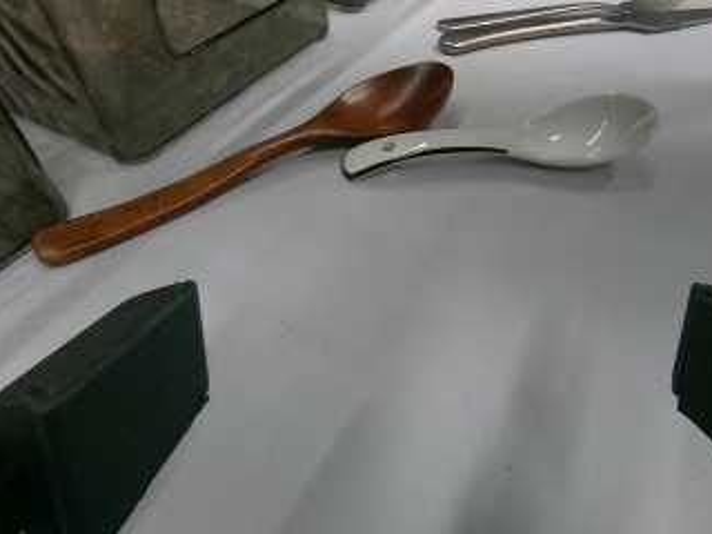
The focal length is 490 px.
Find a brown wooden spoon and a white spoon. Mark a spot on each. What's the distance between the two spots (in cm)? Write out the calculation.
Brown wooden spoon: at (390, 105), depth ≈ 21.5 cm
White spoon: at (597, 127), depth ≈ 20.9 cm
Gap in the image plane ≈ 9.1 cm
Depth gap = 21.5 - 20.9 = 0.6 cm
Total distance = sqrt(gap in the image plane^2 + depth gap^2) = sqrt(9.1^2 + 0.6^2) = 9.1 cm
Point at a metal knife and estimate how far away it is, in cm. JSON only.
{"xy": [459, 41], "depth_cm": 27.5}
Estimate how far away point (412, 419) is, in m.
0.14
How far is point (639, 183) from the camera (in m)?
0.21
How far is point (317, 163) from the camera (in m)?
0.21
